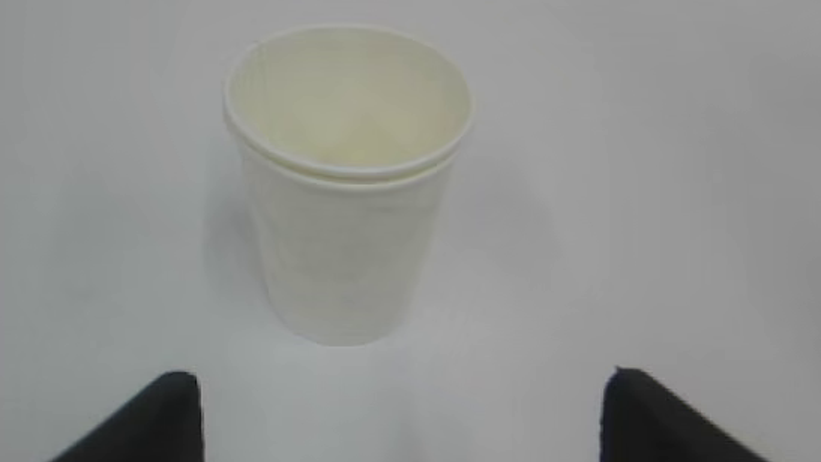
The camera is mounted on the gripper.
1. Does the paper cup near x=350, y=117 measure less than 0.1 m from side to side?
Yes.
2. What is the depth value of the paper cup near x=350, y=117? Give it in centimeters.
25.3 cm.
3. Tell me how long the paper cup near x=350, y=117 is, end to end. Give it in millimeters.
99 mm.
